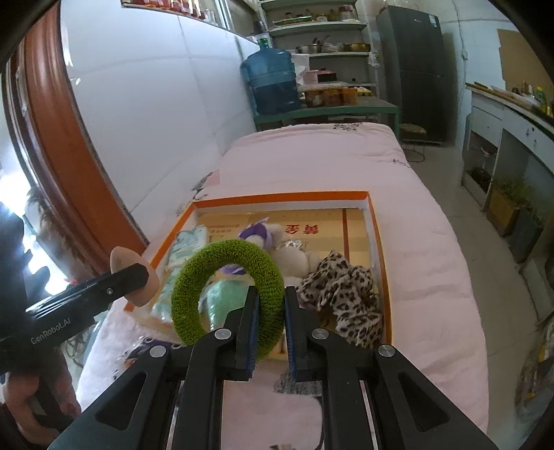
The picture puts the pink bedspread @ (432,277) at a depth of 19.7 centimeters.
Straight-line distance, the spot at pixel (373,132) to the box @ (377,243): 47.9 centimeters.
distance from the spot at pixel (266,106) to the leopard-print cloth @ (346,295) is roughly 120.6 centimeters
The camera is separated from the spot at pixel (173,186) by 46.8 centimeters.
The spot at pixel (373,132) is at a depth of 53.3 centimeters.
